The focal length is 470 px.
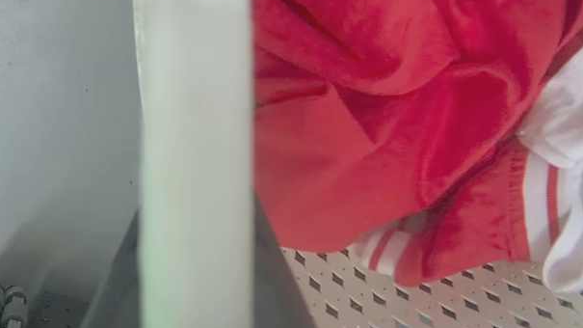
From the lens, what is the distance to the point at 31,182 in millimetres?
419

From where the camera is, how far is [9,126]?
1.294ft

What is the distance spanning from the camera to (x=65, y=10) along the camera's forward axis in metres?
0.38

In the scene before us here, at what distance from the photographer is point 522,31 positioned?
0.20m

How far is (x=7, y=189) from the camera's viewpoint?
41.1 cm

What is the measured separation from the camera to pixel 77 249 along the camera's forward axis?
0.46m

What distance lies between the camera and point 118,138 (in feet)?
1.44

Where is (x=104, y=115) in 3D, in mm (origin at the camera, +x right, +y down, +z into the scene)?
(-177, -46, 428)

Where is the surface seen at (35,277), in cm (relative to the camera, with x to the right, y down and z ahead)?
(-26.0, 11.7, 44.9)

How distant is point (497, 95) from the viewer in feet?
0.66

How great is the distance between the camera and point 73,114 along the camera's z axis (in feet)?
1.37

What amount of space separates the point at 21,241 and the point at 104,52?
0.20 meters

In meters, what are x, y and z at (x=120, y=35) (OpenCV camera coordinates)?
(-0.154, -0.117, 0.408)
